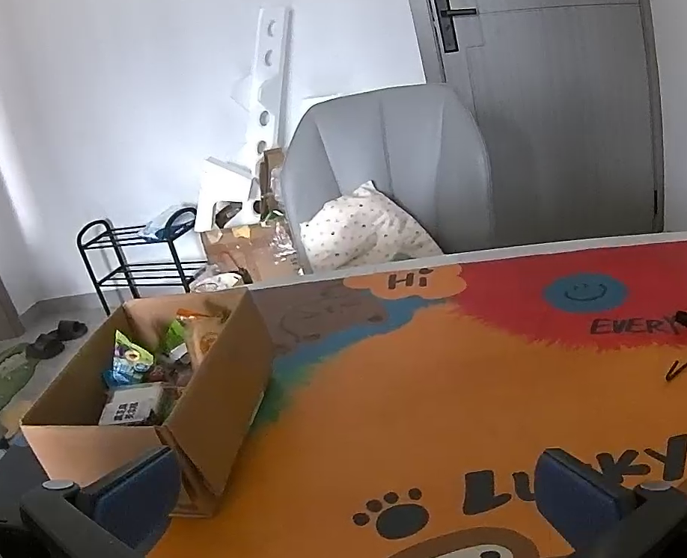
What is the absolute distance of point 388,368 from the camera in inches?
21.01

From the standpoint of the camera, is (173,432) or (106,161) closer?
(173,432)

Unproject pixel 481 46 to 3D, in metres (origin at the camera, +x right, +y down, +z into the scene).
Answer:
(0.495, -0.852, 1.876)

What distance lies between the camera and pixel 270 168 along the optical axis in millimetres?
2054

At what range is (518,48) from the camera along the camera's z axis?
6.073 ft

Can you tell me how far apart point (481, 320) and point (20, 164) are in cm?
275.2

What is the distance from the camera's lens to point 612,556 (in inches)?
2.50

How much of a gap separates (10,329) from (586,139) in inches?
118.83

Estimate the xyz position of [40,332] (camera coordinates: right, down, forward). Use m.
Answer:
(-1.641, 0.265, 2.706)

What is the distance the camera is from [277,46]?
78.44 inches

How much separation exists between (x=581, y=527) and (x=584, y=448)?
317mm

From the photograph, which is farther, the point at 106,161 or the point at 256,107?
the point at 106,161

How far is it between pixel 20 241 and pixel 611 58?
9.821ft

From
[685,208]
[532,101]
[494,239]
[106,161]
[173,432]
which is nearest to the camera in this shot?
[173,432]

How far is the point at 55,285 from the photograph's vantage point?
2.830m

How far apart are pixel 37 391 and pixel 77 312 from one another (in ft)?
2.261

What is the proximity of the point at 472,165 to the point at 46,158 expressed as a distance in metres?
2.234

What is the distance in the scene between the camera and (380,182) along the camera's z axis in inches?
50.03

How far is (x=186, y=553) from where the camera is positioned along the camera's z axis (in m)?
0.371

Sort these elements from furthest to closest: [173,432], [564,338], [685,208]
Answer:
[685,208]
[564,338]
[173,432]

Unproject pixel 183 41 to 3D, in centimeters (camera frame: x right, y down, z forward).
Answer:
(-65.0, -97.8, 208.4)

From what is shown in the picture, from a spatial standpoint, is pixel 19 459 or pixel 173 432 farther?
pixel 19 459

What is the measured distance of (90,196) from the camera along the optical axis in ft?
8.244
